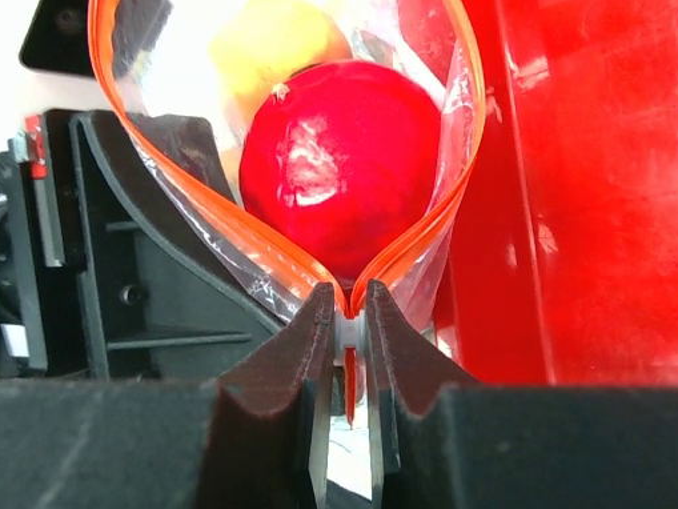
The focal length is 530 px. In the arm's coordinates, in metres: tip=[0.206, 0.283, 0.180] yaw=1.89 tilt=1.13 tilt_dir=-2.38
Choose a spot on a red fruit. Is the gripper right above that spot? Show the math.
Red fruit: at (339, 159)
Going straight down, the gripper lands at: (354, 295)
Error right in the image ~ -0.005 m
Error up in the image ~ 0.041 m
Image right, in the arm's axes = (cos(yaw), sin(yaw)) = (cos(1.89), sin(1.89)) = (-0.314, 0.949)
Image up, in the arm's axes = (-sin(yaw), cos(yaw)) = (-0.949, -0.314)
Move = error right * image right + error up * image up = -0.005 * (-0.314, 0.949) + 0.041 * (-0.949, -0.314) = (-0.037, -0.018) m
Goal = tip + move = (0.206, 0.283) + (-0.037, -0.018) = (0.169, 0.265) m
Distance to move = sqrt((-0.037)**2 + (-0.018)**2) = 0.041 m
Lined up (within 0.02 m)? 0.041 >= 0.02, so no
